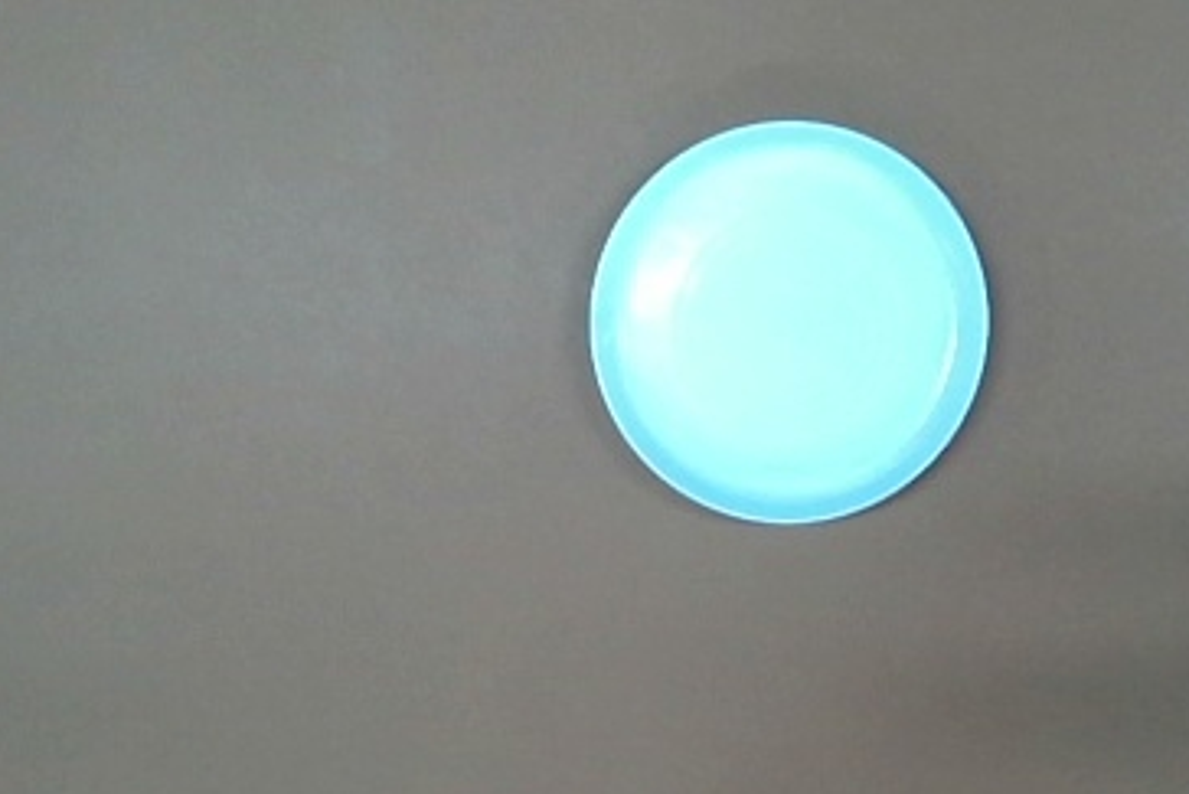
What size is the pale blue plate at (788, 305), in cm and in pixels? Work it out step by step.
Actual size ≈ 18.5 cm
Opposite edges: (790, 122), (790, 521)
Size in the image = 521 − 122 = 399 px
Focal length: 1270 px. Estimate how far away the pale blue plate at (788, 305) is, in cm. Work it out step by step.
Distance = focal length × actual size / size in the image = 1270 × 18.5 / 399 = 58.9 cm
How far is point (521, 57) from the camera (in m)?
0.60
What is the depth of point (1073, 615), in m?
0.62
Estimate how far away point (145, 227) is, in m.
0.62
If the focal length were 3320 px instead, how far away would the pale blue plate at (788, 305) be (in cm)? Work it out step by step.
Distance = focal length × actual size / size in the image = 3320 × 18.5 / 399 = 153.9 cm
